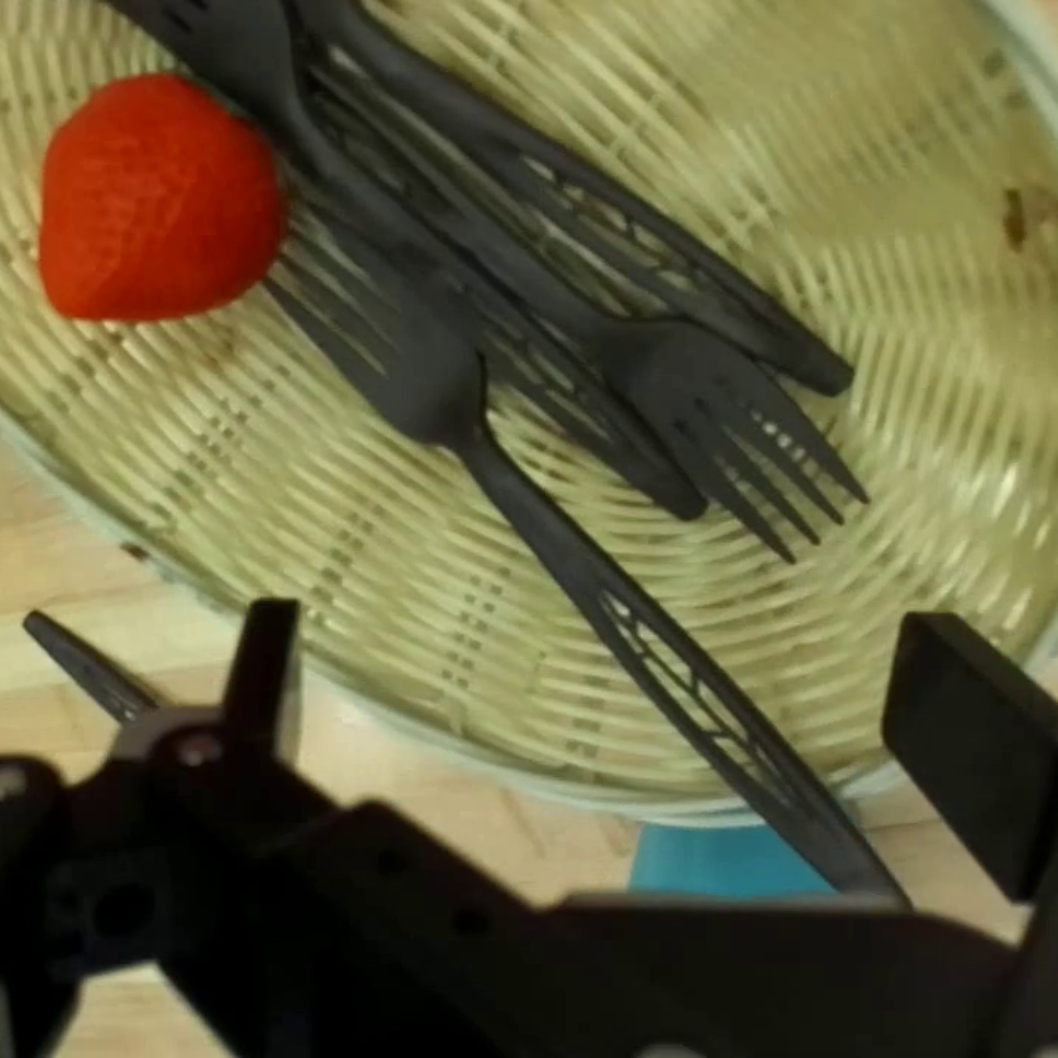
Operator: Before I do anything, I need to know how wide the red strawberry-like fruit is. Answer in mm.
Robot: 44
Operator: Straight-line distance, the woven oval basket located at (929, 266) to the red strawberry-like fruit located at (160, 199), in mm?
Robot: 137
